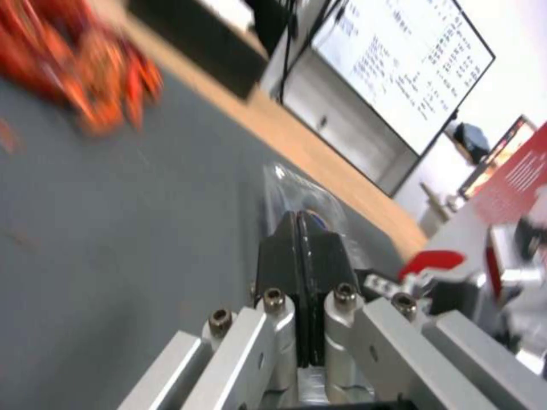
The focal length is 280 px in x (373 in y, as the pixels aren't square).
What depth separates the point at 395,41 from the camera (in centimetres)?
239.6

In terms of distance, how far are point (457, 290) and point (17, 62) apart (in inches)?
13.15

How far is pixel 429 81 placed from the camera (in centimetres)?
256.7

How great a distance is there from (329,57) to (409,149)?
124.0 centimetres

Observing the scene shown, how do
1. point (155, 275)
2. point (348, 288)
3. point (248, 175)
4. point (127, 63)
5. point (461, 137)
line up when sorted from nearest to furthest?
point (348, 288), point (155, 275), point (127, 63), point (248, 175), point (461, 137)

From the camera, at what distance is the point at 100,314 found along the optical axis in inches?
6.05

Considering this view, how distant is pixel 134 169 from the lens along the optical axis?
23.8 centimetres

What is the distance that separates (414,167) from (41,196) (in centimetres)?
345.2

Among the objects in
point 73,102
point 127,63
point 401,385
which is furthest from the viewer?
point 127,63

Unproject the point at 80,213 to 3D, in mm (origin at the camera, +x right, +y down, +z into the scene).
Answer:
(-127, 3, 182)

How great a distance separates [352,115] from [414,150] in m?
0.71

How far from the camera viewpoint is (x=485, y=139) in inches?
113.00

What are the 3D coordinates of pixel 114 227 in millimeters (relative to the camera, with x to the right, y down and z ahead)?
(-110, 10, 192)

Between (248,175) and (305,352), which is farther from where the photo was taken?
(248,175)

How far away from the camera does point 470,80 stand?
2563 millimetres

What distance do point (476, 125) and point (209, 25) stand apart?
3250 mm

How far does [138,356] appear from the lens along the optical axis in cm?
15.3

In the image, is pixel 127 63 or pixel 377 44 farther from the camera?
pixel 377 44

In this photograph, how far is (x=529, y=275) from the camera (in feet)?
0.64

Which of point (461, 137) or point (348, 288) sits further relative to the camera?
point (461, 137)

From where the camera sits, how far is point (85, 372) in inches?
5.30

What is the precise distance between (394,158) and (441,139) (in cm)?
51.5

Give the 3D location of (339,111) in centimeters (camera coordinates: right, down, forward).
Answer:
(71.3, -78.0, 299.1)
